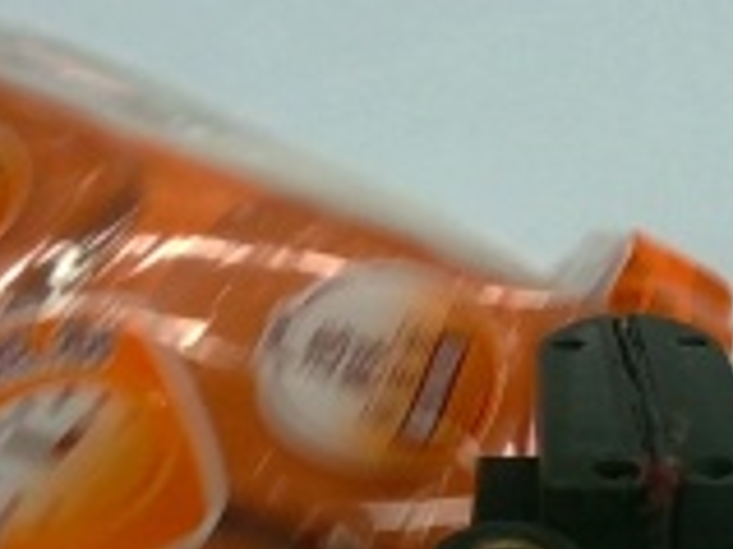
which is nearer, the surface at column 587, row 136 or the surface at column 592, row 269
surface at column 592, row 269
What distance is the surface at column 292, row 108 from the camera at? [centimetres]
21.8
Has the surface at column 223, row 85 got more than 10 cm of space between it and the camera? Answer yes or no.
Yes
